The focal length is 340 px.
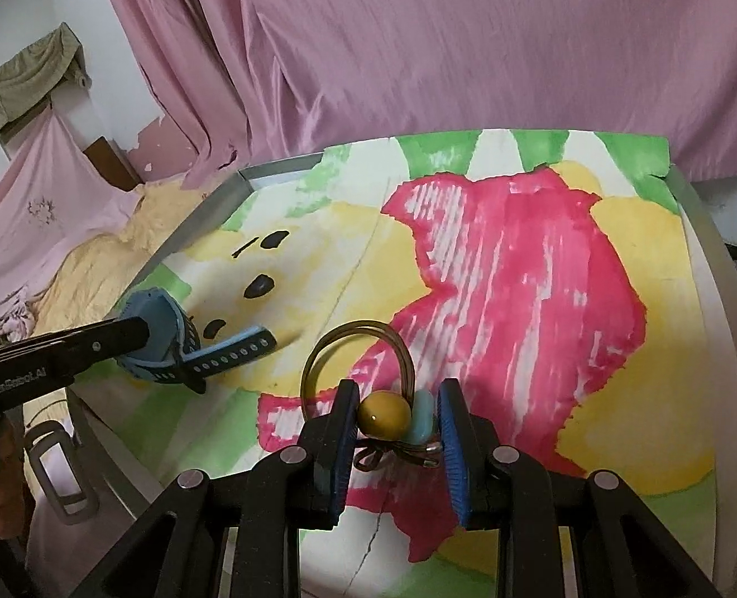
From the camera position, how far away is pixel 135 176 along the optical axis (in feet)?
6.29

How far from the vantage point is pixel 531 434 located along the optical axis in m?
0.11

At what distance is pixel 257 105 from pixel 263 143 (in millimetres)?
120

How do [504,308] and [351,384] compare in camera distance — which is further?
[504,308]

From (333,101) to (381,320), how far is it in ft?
2.44

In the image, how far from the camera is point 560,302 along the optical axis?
0.450ft

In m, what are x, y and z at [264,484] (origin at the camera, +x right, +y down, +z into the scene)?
(-0.023, 0.039, 0.064)

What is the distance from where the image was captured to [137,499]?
0.13 m

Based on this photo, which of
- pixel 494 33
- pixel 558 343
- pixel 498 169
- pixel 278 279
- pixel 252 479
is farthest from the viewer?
pixel 494 33

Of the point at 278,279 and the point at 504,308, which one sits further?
the point at 278,279

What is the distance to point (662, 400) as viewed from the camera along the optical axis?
0.09m

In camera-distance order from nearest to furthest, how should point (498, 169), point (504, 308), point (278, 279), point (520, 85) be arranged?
point (504, 308), point (498, 169), point (278, 279), point (520, 85)

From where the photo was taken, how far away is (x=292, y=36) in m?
0.64

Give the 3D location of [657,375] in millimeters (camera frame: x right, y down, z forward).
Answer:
(113, 30, 97)

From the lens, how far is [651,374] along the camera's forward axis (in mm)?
99

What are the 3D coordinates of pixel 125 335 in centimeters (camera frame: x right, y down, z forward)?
(-13.5, 2.0, 15.5)

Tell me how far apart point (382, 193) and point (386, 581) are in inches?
8.43

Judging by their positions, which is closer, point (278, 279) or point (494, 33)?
point (278, 279)

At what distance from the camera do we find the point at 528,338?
0.13 m

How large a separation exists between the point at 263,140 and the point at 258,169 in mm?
715

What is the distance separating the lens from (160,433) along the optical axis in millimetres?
157

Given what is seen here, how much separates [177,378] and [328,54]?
80.1cm

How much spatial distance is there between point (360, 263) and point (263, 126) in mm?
894
